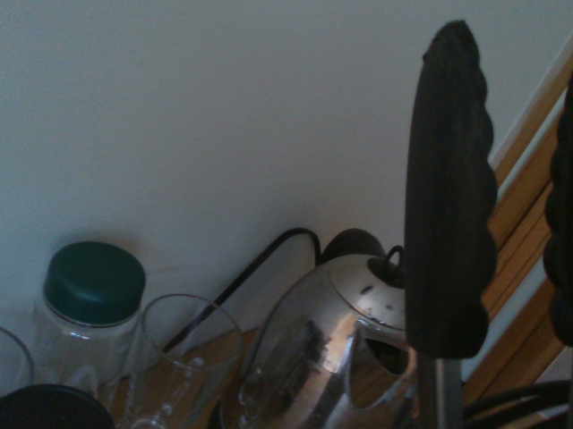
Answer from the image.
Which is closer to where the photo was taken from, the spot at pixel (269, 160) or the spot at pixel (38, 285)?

the spot at pixel (38, 285)

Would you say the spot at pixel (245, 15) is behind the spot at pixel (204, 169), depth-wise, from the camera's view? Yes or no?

no

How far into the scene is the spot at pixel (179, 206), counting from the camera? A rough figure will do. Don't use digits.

forty-three centimetres

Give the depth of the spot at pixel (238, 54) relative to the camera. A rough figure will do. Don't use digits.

thirty-eight centimetres

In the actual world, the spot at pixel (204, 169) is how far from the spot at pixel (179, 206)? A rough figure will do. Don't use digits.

four centimetres

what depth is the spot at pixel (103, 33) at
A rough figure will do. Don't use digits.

thirty-one centimetres

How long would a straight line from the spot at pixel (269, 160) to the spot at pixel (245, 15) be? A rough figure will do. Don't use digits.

fourteen centimetres

